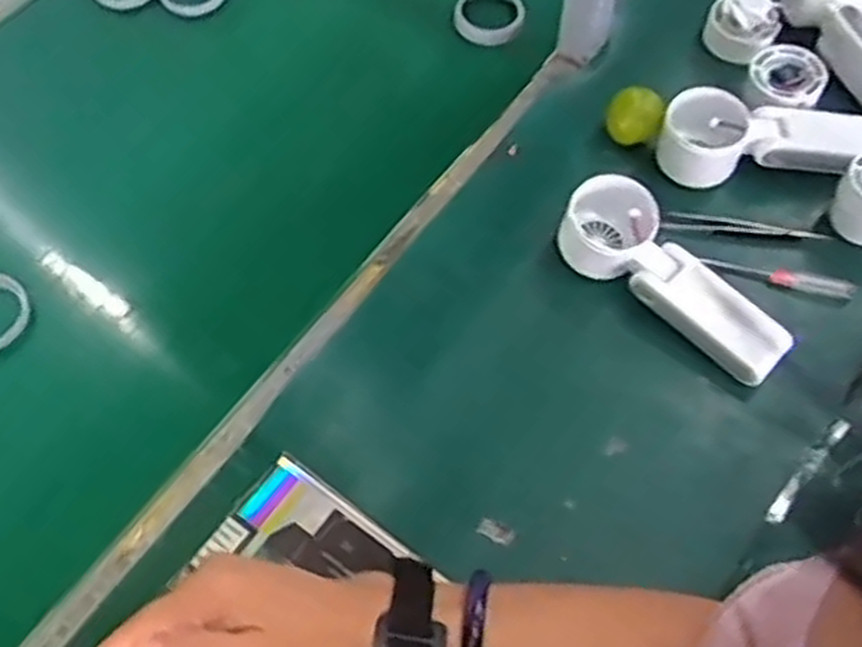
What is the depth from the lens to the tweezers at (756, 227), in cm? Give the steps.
Opposite edges: (661, 222), (829, 236)
Real size across the line of sight ~ 12.1 cm
Size in the image = sqrt((829 - 661)**2 + (236 - 222)**2) = 169 px
Focal length ~ 890 px
Depth = focal length * real size / size in the image = 890 * 12.1 / 169 = 63.7 cm
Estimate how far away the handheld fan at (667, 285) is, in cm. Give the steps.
Opposite edges: (572, 192), (762, 382)
Real size across the line of sight ~ 17.8 cm
Size in the image = sqrt((762 - 572)**2 + (382 - 192)**2) = 269 px
Depth = focal length * real size / size in the image = 890 * 17.8 / 269 = 58.9 cm
